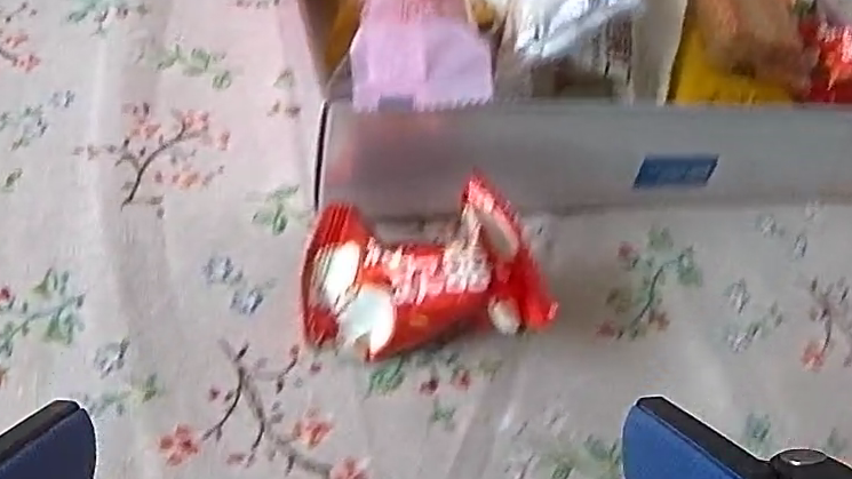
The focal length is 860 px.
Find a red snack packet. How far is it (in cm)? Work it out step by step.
Location: (375, 298)
Endpoints: (302, 290), (528, 247)
Size in pixels = sqrt((528 - 302)^2 + (290 - 247)^2) = 230 px
Real size: about 6.6 cm
Distance from the camera = focal length * real size / size in pixels = 860 * 6.6 / 230 = 24.7 cm
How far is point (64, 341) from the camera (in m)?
0.231
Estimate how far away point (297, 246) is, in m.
0.268
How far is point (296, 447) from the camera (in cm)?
21.7
